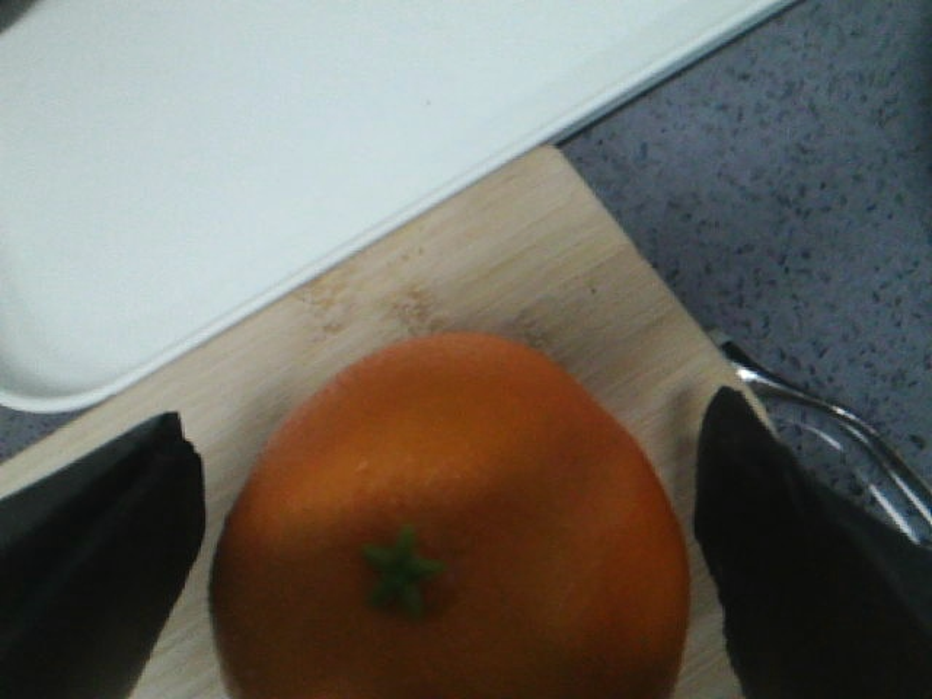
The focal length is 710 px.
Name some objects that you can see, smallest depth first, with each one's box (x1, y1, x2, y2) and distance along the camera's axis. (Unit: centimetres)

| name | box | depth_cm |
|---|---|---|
| metal utensil | [709, 329, 932, 543] | 15.7 |
| wooden cutting board | [0, 149, 738, 699] | 16.3 |
| white plastic tray | [0, 0, 788, 412] | 19.6 |

